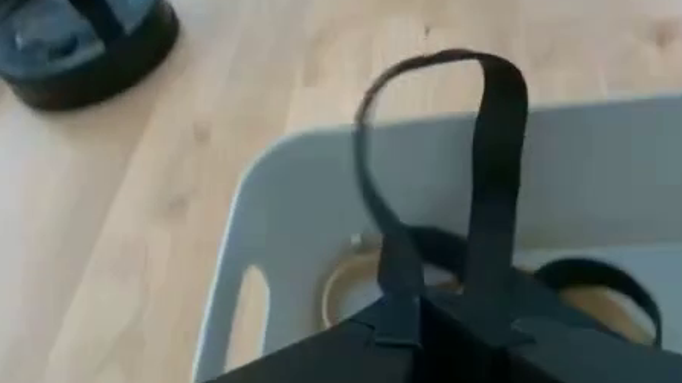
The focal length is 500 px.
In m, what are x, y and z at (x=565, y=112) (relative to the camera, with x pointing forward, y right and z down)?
(0.148, 0.068, -0.024)

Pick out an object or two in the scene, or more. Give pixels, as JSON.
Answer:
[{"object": "black rubber band", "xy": [487, 139]}]

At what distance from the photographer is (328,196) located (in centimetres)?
18.1

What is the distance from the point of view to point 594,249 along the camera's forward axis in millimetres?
198

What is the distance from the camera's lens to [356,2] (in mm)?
345

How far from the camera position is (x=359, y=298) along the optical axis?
0.203 meters

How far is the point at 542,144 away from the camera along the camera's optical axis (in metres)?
0.158

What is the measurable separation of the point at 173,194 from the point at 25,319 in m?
0.094

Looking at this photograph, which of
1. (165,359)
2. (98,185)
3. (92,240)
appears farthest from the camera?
(98,185)

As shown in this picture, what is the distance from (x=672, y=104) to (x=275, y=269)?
13.3cm

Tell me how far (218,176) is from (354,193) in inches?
4.65

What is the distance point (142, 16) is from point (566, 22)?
27.3 centimetres

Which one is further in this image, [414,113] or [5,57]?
[5,57]

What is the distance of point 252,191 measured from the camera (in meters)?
0.159

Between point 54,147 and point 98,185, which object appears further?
point 54,147

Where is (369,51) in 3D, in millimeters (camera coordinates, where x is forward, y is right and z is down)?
(311, 18, -87)

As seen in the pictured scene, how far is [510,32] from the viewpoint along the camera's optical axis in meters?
0.292

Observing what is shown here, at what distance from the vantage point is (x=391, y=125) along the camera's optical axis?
0.519 ft
